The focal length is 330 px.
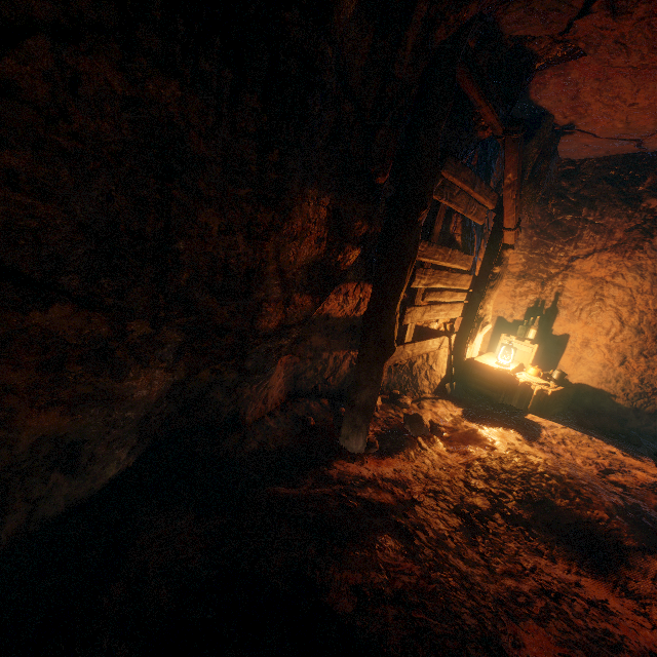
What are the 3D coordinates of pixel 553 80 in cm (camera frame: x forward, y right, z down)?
(411, 282, -310)

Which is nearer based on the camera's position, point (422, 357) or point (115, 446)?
point (115, 446)

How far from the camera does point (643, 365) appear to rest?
18.7ft

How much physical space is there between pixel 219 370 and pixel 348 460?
1666 millimetres

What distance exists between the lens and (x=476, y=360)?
5.80 metres

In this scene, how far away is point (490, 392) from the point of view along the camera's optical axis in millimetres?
5680

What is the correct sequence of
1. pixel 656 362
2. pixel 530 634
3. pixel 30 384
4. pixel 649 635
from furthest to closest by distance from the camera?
pixel 656 362, pixel 649 635, pixel 530 634, pixel 30 384

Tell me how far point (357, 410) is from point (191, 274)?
216 centimetres

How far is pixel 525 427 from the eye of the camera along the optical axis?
4.71m

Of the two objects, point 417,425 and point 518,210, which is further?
point 518,210

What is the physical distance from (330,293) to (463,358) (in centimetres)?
336

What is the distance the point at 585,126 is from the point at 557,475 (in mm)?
4990

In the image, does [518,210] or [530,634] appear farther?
[518,210]

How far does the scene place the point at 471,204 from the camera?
450 centimetres

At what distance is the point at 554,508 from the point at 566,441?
181 cm

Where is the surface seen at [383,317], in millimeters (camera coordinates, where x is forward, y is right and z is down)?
(3291, 550, -108)

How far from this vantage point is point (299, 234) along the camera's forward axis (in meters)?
2.89

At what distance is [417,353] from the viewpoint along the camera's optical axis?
4715mm

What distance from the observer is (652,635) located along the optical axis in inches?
91.7

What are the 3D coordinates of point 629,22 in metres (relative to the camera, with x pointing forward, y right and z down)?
(2.90, 2.66, -2.71)

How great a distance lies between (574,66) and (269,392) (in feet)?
17.1

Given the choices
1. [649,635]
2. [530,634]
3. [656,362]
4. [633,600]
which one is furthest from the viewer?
[656,362]

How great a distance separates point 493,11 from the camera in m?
3.06
